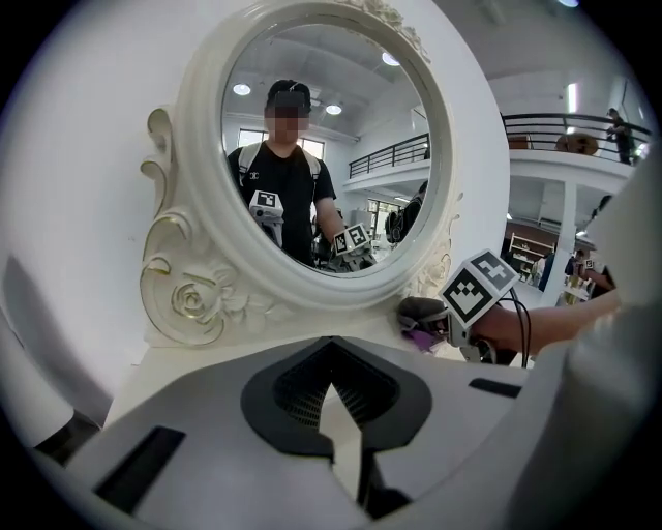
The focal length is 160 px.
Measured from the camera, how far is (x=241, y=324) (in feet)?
0.655

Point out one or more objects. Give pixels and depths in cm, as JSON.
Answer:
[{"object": "cloth", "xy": [423, 337], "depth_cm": 27.3}]

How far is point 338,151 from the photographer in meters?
4.988

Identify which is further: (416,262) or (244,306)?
(416,262)

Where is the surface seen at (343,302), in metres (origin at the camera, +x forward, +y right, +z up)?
(0.249, 0.022, -0.063)

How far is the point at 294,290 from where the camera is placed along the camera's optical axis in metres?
0.206

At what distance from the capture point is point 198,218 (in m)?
0.136

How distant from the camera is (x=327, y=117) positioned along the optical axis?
12.494 ft

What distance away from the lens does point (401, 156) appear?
158.85 inches

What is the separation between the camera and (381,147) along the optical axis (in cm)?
436.1

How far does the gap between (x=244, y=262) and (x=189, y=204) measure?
0.090 meters

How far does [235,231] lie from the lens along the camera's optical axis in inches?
6.06

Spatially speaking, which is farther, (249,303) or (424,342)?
(424,342)

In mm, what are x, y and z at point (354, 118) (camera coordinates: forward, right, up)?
(3937, 767, 4662)

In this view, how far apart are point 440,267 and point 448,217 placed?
131 millimetres

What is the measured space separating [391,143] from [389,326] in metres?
5.674

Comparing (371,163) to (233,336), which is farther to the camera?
(371,163)

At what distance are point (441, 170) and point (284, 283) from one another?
1.435 feet
